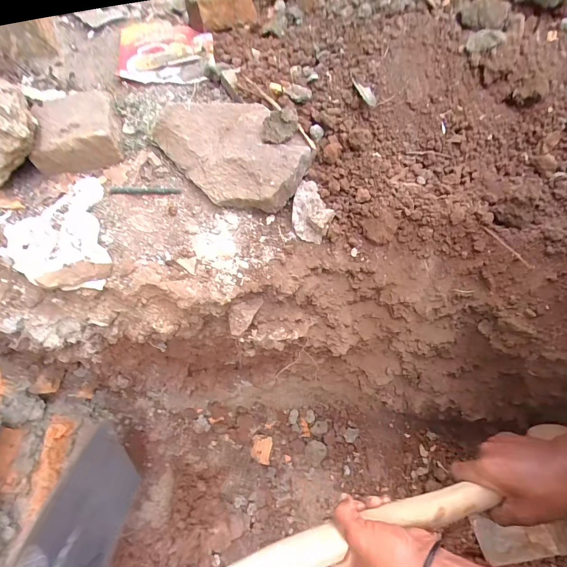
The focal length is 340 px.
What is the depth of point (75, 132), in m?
0.45
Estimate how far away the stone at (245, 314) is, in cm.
42.8
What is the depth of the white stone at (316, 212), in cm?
44.2
